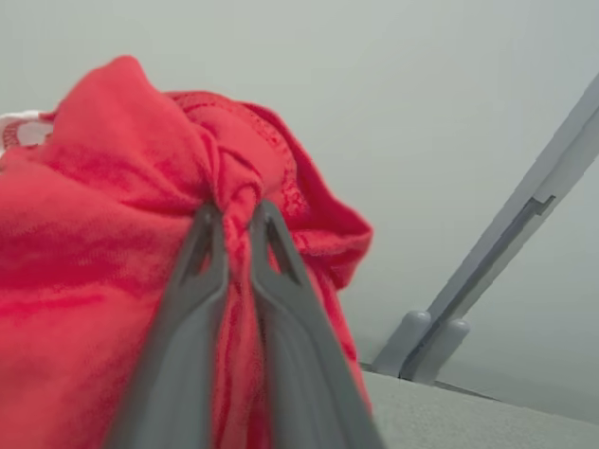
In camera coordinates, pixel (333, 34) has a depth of 21 inches.
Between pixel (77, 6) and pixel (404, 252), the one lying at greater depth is pixel (404, 252).
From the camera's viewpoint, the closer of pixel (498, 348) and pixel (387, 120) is pixel (387, 120).
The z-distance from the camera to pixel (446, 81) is 22 inches.
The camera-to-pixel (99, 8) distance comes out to 20 inches.
